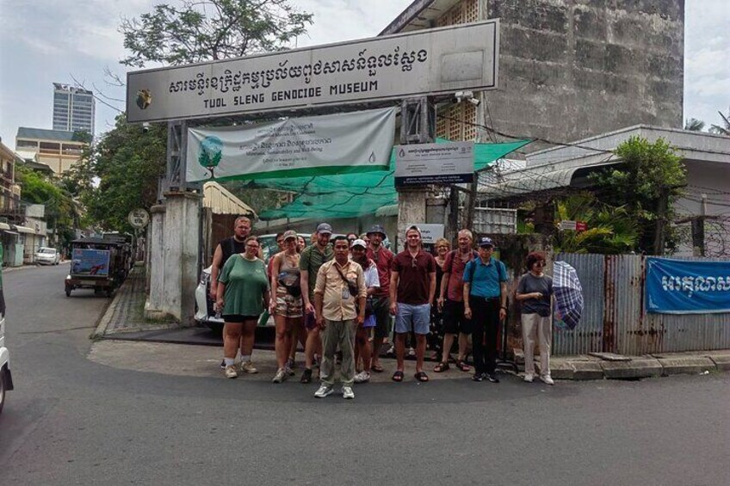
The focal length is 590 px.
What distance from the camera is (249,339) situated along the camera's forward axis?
7453 mm

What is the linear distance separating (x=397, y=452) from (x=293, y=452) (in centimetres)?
81

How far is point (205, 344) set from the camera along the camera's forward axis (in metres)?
9.51

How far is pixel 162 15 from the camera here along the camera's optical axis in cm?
1827

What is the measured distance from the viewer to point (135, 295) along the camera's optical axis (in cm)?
1933

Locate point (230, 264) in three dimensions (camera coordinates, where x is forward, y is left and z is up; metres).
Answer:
(7.29, 1.68, -0.27)

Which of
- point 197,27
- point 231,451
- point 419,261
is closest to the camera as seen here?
point 231,451

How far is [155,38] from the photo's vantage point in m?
18.4

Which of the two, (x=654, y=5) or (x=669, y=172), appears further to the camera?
(x=654, y=5)

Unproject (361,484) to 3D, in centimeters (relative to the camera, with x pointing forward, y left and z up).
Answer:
(399, 3, -165)

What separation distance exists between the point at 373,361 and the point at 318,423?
2.56m

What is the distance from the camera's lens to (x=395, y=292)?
7.36 meters

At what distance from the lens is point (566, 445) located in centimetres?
494

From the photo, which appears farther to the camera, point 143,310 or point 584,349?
point 143,310

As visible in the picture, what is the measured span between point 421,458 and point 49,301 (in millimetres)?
16678

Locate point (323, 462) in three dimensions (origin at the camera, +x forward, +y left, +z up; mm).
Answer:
(4387, 313, -1645)

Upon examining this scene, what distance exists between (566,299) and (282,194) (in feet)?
39.1

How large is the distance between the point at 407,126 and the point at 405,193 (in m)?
1.19

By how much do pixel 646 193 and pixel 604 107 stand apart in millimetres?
10900

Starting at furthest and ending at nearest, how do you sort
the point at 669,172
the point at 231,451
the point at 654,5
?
the point at 654,5 → the point at 669,172 → the point at 231,451

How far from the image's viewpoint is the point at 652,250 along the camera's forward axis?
1272cm

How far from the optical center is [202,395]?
20.6ft

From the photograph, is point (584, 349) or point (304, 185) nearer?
point (584, 349)
